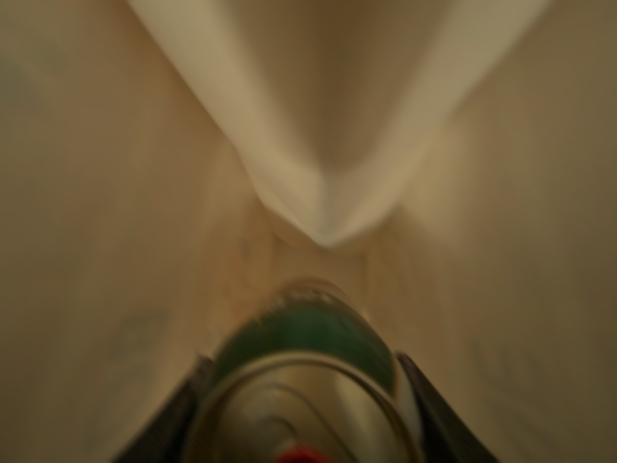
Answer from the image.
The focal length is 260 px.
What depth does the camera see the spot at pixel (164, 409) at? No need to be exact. That's 7cm.
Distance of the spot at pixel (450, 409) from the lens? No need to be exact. Approximately 7cm.
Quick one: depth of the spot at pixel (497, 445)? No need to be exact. 17cm or so.
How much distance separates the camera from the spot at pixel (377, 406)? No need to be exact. That's 7cm.
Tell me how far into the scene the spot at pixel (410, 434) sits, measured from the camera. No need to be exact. I'd say 7cm.
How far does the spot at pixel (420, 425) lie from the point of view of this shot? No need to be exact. The camera is 7cm from the spot at pixel (420, 425).
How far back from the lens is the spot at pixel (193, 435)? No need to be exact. Its depth is about 7cm.
